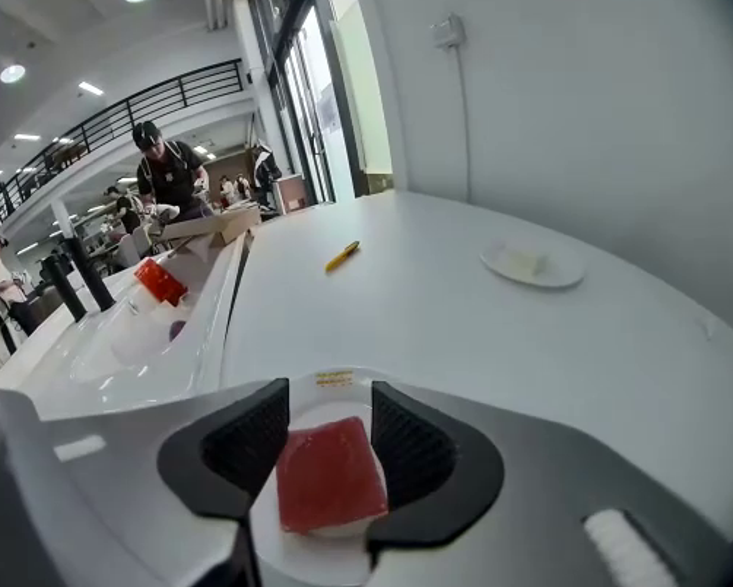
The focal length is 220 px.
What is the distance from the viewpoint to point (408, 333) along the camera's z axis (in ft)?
0.73

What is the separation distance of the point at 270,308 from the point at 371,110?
156.8 cm

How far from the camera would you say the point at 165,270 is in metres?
0.50

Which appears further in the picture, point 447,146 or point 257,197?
point 257,197

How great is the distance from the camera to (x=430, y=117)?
0.59 metres

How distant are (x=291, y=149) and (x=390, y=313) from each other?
3935mm

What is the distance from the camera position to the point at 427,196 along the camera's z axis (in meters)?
0.71

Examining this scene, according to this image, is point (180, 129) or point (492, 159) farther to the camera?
point (180, 129)

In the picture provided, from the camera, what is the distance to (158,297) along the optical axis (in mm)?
436

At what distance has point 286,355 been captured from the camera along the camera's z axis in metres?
0.22

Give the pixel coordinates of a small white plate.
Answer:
[329,559]

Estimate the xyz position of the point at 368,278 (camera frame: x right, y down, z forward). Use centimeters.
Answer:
(0.4, -2.3, 32.5)

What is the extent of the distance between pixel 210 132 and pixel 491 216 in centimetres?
559.7

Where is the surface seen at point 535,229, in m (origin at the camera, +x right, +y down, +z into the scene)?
(0.333, -0.116, 0.374)

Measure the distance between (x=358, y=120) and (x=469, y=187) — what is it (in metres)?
1.32

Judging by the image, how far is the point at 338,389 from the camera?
177 mm

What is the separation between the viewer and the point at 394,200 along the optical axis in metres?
0.71

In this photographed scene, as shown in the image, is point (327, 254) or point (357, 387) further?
point (327, 254)
